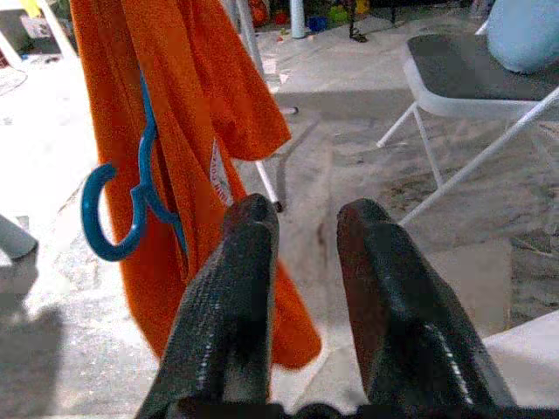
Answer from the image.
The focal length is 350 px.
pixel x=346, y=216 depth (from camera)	9.4 centimeters
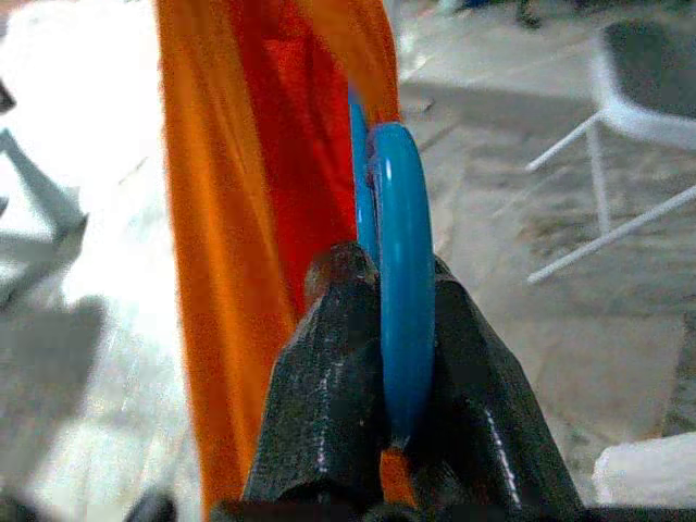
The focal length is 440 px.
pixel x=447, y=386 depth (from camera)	5.8 centimeters
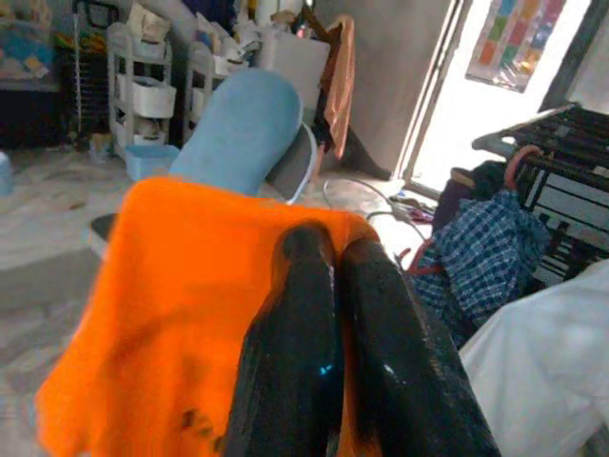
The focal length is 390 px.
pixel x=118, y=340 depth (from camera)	11.5 centimeters
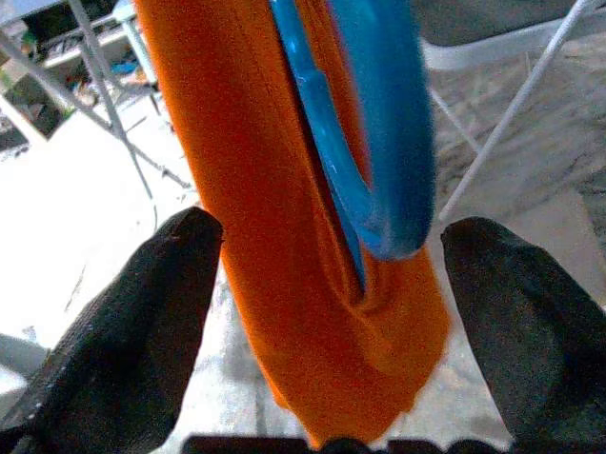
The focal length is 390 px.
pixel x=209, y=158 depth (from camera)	12.2 centimeters
